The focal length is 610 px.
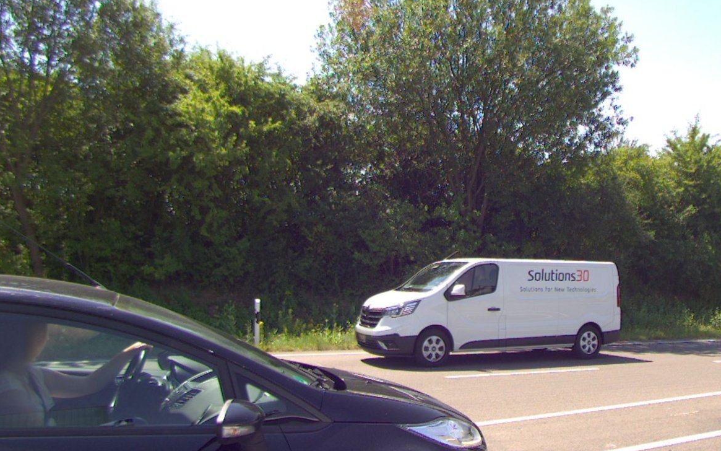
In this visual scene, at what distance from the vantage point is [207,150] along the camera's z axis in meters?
19.4

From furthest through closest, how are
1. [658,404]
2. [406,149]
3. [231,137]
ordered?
[406,149] > [231,137] > [658,404]

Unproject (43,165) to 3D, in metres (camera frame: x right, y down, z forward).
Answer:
(-7.79, -1.38, 16.49)

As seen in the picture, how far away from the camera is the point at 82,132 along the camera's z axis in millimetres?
17313

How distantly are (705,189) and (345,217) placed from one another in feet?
50.0

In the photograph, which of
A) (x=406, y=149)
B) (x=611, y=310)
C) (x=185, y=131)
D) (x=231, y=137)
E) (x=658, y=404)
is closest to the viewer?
(x=658, y=404)

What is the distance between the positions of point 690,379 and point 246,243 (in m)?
13.3

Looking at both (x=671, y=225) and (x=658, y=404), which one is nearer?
(x=658, y=404)

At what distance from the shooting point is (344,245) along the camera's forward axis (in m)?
19.2

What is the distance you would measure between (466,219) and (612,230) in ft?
22.8

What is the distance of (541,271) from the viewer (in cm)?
1148

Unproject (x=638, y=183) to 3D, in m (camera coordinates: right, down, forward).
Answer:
(11.41, -1.70, 24.06)

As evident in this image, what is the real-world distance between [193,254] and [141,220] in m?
2.22

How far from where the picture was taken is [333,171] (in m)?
21.2

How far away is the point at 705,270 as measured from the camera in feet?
75.5

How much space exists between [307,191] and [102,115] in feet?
19.4

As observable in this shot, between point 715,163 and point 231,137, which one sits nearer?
point 231,137

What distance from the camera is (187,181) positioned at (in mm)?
17975

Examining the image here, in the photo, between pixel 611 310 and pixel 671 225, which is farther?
pixel 671 225

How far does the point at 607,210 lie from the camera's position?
67.8 feet

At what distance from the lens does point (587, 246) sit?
906 inches

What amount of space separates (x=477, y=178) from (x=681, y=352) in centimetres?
1075

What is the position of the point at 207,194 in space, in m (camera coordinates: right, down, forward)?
(-4.63, -0.86, 19.63)
